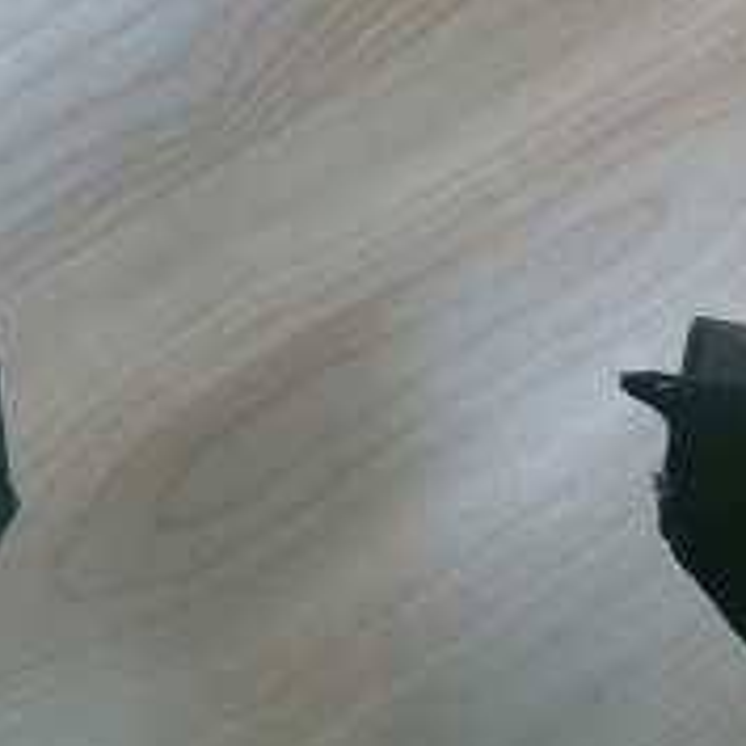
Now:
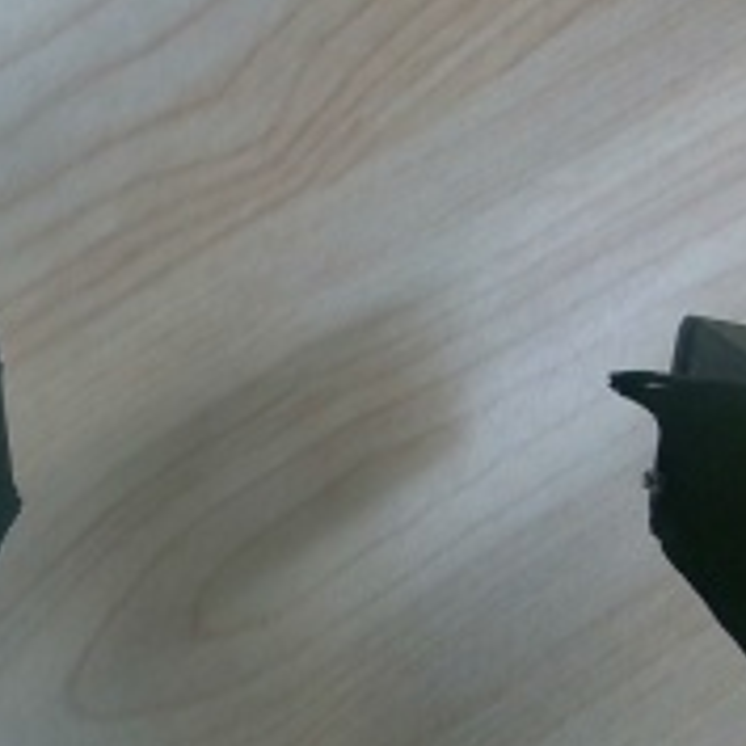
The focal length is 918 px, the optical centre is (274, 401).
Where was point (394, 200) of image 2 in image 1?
[325, 149]
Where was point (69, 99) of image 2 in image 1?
[52, 73]
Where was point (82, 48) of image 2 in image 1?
[62, 32]
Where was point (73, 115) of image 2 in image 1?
[55, 87]
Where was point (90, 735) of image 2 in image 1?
[74, 612]
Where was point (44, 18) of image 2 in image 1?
[31, 10]
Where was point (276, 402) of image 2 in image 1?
[228, 322]
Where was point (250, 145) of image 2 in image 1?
[202, 107]
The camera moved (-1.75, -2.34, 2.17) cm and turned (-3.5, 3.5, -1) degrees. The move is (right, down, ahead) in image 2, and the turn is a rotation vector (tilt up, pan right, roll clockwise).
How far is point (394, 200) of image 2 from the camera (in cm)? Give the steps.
Match in image 1: (325, 149)
Lens distortion: small
With the camera's turn undone = (325, 149) rotated by (3.5, -3.5, 1) degrees = (274, 89)
Disparity in x = 274 - 394 = -120 px
Pixels from centre = 274 - 274 = 0 px
Depth = (focal length * move right - pixels from centre * move ahead) / disparity = (918 * (-1.75) - 0 * 2.17) / (-120) = (-1606.5 - 0) / (-120) = -1606.5 / (-120) = 13.4 cm
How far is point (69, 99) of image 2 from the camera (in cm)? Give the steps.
Match in image 1: (52, 73)
Lens distortion: small
With the camera's turn undone = (52, 73) rotated by (3.5, -3.5, 1) degrees = (-8, -3)
Disparity in y = -3 - 99 = -102 px
Pixels from centre = -3 - 401 = -404 px
Depth = (focal length * move down - pixels from centre * move ahead) / disparity = (918 * (-2.34) - (-404) * 2.17) / (-102) = (-2148.12 - (-876.68)) / (-102) = -1271.44 / (-102) = 12.5 cm
